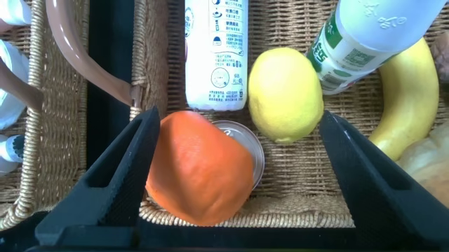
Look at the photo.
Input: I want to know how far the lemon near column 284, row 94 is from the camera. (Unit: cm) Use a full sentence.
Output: Seen from the camera, the lemon near column 284, row 94 lies at a depth of 17.3cm.
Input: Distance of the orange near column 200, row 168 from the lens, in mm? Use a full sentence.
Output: The camera is separated from the orange near column 200, row 168 by 116mm.
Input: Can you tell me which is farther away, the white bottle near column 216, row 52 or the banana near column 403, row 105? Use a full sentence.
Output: Comparing how far the white bottle near column 216, row 52 and the banana near column 403, row 105 are from the camera, the farther is the banana.
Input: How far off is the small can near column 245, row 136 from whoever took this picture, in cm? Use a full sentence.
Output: From the lens, the small can near column 245, row 136 is about 18.5cm away.
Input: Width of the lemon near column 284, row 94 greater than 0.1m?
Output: no
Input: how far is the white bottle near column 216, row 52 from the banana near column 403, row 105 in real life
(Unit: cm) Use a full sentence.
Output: The Euclidean distance from the banana near column 403, row 105 to the white bottle near column 216, row 52 measures 16.4cm.
